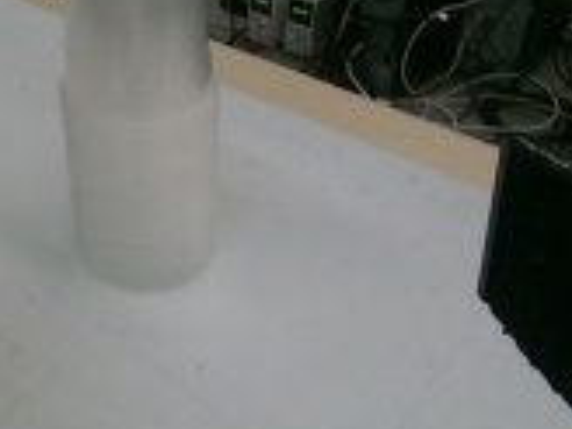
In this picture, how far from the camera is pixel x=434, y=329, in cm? 35.2 cm.
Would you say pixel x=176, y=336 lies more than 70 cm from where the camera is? No.
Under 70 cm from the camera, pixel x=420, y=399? Yes.
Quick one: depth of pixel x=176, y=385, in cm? 31.4 cm.
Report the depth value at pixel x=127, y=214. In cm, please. 32.5 cm.
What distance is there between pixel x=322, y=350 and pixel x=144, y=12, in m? 0.160 m.
